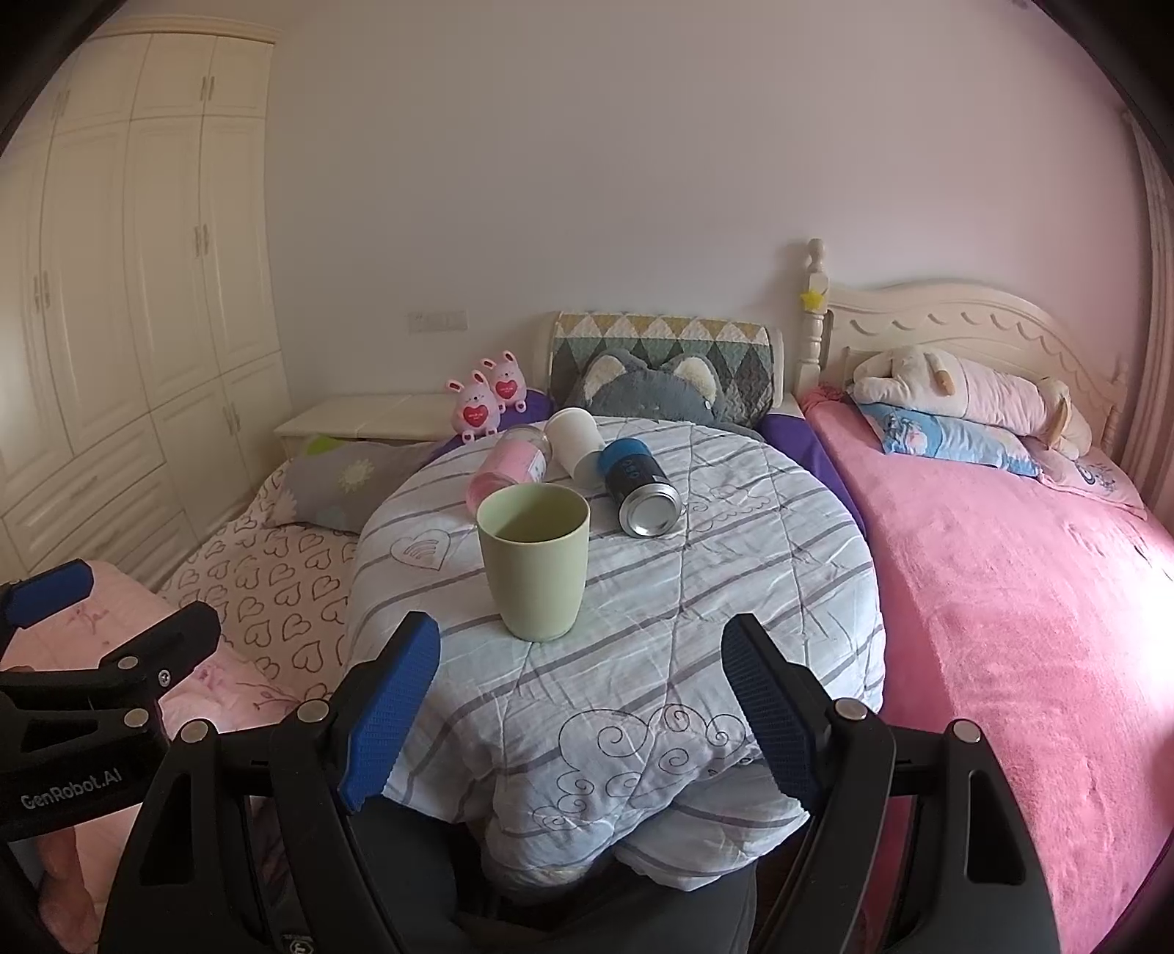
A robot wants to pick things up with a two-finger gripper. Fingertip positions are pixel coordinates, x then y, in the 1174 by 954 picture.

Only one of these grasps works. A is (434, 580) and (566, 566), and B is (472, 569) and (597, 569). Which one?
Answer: B

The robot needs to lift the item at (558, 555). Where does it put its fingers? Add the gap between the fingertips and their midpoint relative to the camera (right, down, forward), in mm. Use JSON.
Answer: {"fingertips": [[473, 550], [597, 539]], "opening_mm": 90, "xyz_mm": [-31, 31, 323]}

